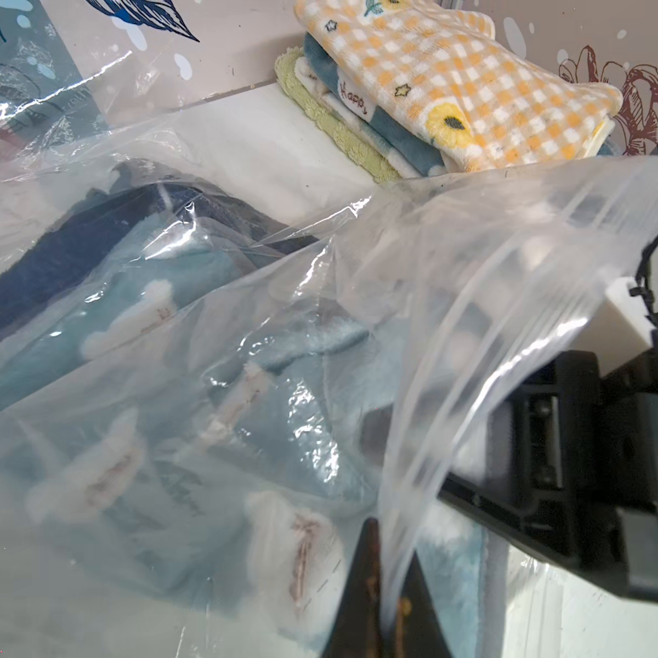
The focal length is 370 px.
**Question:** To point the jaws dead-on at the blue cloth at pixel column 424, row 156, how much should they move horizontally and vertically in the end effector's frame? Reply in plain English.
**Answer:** It's 45 mm right and 59 mm up.

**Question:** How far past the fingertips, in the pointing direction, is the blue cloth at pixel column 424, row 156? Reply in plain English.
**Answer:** I'd say 342 mm.

